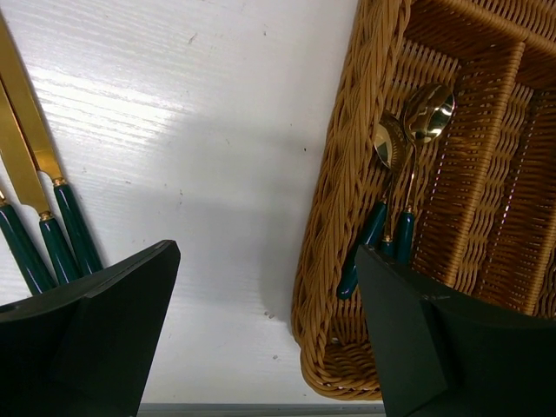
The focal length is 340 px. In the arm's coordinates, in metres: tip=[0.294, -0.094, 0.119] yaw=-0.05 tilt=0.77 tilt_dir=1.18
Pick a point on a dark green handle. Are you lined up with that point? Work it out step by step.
Dark green handle: at (33, 269)
Going straight down, the gripper lands at: (225, 211)
Offset right in the image ≈ -0.125 m
Offset up in the image ≈ -0.031 m
Image right, in the arm's axes = (cos(yaw), sin(yaw)) = (cos(-0.05), sin(-0.05)) = (0.999, -0.050)
Image up, in the arm's axes = (-sin(yaw), cos(yaw)) = (0.050, 0.999)
Move = offset right × image right + offset up × image up = -0.125 × (0.999, -0.050) + (-0.031) × (0.050, 0.999) = (-0.126, -0.025) m
New position = tip + move = (0.294, -0.094) + (-0.126, -0.025) = (0.168, -0.119) m
Distance to move = √((-0.126)² + (-0.025)²) = 0.128 m
Lined up (within 0.02 m)? 0.128 ≥ 0.02, so no
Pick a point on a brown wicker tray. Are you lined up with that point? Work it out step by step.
Brown wicker tray: at (485, 225)
Going straight down, the gripper lands at: (225, 211)
Offset right in the image ≈ 0.237 m
Offset up in the image ≈ -0.022 m
Image right, in the arm's axes = (cos(yaw), sin(yaw)) = (cos(-0.05), sin(-0.05)) = (0.999, -0.050)
Image up, in the arm's axes = (-sin(yaw), cos(yaw)) = (0.050, 0.999)
Move = offset right × image right + offset up × image up = 0.237 × (0.999, -0.050) + (-0.022) × (0.050, 0.999) = (0.236, -0.034) m
New position = tip + move = (0.294, -0.094) + (0.236, -0.034) = (0.530, -0.128) m
Distance to move = √(0.236² + (-0.034)²) = 0.238 m
Lined up (within 0.02 m)? 0.238 ≥ 0.02, so no
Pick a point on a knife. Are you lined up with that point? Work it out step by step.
Knife: at (18, 87)
Going straight down, the gripper lands at: (225, 211)
Offset right in the image ≈ -0.122 m
Offset up in the image ≈ 0.080 m
Image right, in the arm's axes = (cos(yaw), sin(yaw)) = (cos(-0.05), sin(-0.05)) = (0.999, -0.050)
Image up, in the arm's axes = (-sin(yaw), cos(yaw)) = (0.050, 0.999)
Move = offset right × image right + offset up × image up = -0.122 × (0.999, -0.050) + 0.080 × (0.050, 0.999) = (-0.118, 0.086) m
New position = tip + move = (0.294, -0.094) + (-0.118, 0.086) = (0.176, -0.008) m
Distance to move = √((-0.118)² + 0.086²) = 0.146 m
Lined up (within 0.02 m)? 0.146 ≥ 0.02, so no
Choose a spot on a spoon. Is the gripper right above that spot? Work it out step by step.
Spoon: at (388, 136)
Going straight down, the gripper lands at: (225, 211)
Offset right in the image ≈ 0.124 m
Offset up in the image ≈ 0.055 m
Image right, in the arm's axes = (cos(yaw), sin(yaw)) = (cos(-0.05), sin(-0.05)) = (0.999, -0.050)
Image up, in the arm's axes = (-sin(yaw), cos(yaw)) = (0.050, 0.999)
Move = offset right × image right + offset up × image up = 0.124 × (0.999, -0.050) + 0.055 × (0.050, 0.999) = (0.127, 0.049) m
New position = tip + move = (0.294, -0.094) + (0.127, 0.049) = (0.421, -0.045) m
Distance to move = √(0.127² + 0.049²) = 0.136 m
Lined up (within 0.02 m)? 0.136 ≥ 0.02, so no
